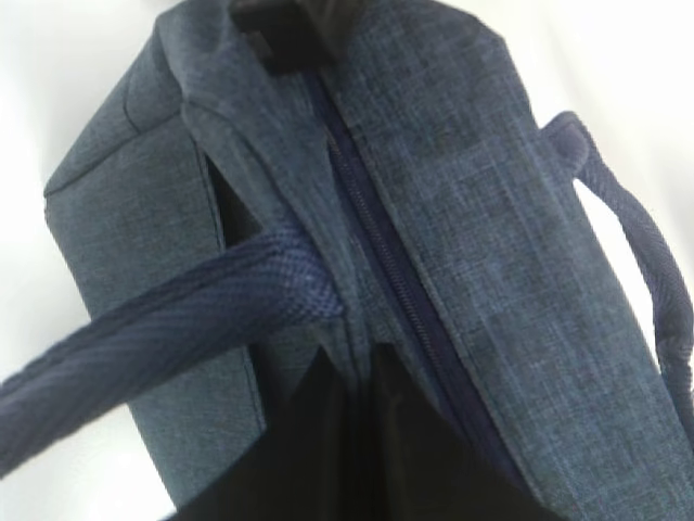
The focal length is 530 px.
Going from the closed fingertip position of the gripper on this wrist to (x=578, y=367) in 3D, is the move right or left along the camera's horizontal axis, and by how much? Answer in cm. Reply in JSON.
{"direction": "right", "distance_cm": 5.0}

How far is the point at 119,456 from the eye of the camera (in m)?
0.268

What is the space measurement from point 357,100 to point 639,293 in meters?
0.395

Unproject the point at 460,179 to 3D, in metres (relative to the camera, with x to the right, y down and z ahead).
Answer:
(0.024, -0.014, 0.115)

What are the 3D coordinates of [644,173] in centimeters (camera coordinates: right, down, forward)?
(24.0, -5.6, 43.4)

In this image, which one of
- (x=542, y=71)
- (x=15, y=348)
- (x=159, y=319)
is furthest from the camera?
(x=542, y=71)

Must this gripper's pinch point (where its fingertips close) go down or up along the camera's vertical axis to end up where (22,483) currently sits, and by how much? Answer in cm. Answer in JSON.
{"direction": "down", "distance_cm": 8.0}

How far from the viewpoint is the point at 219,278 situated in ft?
0.327

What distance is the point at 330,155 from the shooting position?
11.3 centimetres

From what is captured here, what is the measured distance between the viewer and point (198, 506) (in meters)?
0.063

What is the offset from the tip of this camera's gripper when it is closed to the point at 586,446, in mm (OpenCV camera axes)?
(52, 14, 1)

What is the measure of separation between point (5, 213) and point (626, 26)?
0.449 metres

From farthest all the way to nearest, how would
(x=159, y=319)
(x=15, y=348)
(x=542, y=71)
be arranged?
(x=542, y=71), (x=15, y=348), (x=159, y=319)

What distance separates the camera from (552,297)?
0.119 meters

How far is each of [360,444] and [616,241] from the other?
0.382 m

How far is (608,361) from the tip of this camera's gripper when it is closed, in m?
0.057

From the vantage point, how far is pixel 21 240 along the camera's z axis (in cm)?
25.2

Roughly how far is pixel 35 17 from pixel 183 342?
0.768 feet

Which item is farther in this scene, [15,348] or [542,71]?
[542,71]

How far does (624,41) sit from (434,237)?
40.4cm

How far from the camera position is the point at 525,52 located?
38.5 cm

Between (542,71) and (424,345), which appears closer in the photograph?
(424,345)

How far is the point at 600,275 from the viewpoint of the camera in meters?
0.122

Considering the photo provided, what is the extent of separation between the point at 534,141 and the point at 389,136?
0.106ft

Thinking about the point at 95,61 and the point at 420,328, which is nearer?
the point at 420,328

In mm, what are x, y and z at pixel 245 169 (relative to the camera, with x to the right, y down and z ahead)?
(-20, -14, 104)

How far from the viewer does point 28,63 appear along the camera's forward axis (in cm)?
25.5
